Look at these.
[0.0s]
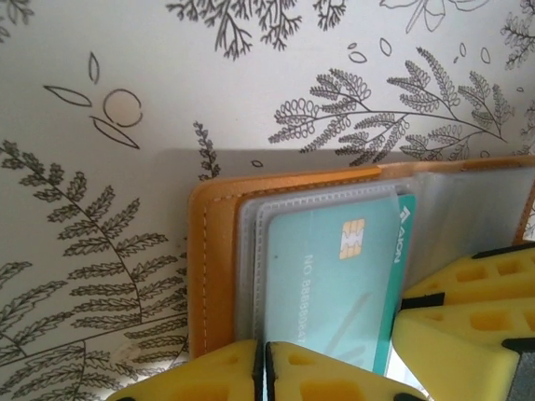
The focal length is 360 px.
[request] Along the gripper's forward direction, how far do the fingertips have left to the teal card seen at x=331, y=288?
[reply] 0.014 m
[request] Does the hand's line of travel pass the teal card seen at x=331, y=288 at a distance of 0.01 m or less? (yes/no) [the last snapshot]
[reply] No
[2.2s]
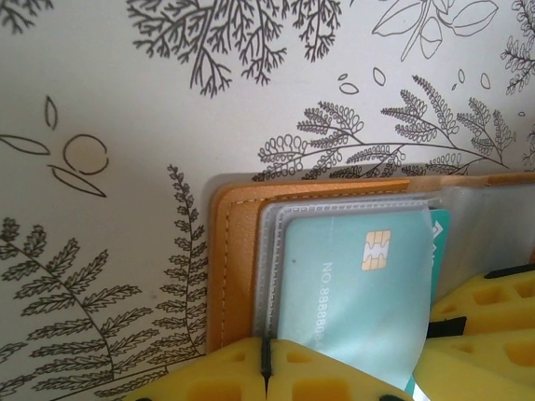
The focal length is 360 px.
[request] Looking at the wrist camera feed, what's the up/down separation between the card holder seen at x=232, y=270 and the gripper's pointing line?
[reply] 0.025 m up
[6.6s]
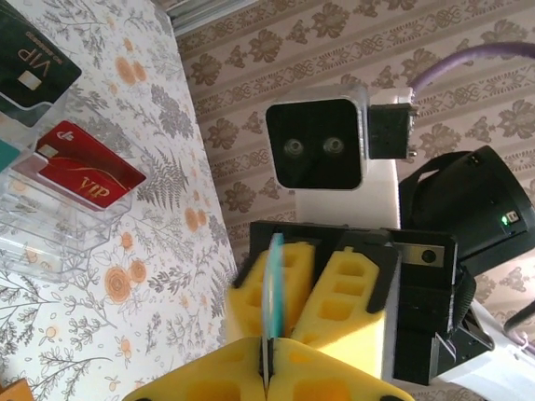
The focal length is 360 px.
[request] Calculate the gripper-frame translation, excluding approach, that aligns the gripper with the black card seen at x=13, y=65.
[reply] 0.153 m to the left; 0.063 m up
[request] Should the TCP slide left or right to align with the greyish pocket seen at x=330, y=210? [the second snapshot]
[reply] Right
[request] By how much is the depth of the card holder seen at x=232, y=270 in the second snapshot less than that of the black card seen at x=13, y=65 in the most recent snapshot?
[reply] 0.135 m
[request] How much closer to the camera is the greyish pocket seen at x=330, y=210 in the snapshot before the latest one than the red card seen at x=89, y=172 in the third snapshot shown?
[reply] 0.195 m
